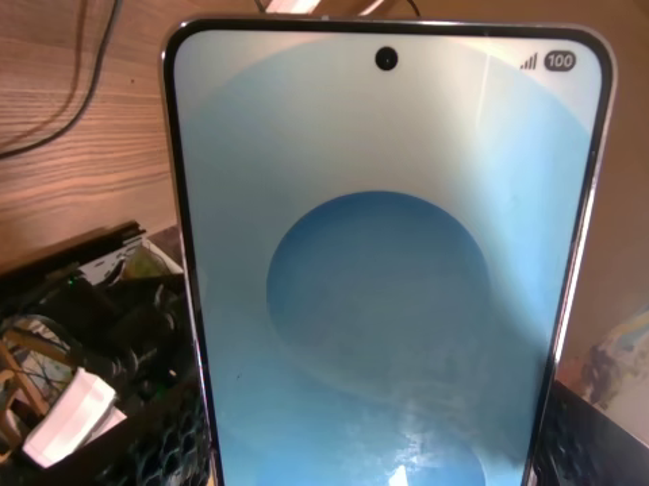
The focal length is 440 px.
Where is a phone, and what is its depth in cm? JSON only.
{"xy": [387, 142], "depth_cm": 7.3}
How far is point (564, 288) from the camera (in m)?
0.081
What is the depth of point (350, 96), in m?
0.070
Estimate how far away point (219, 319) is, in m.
0.086
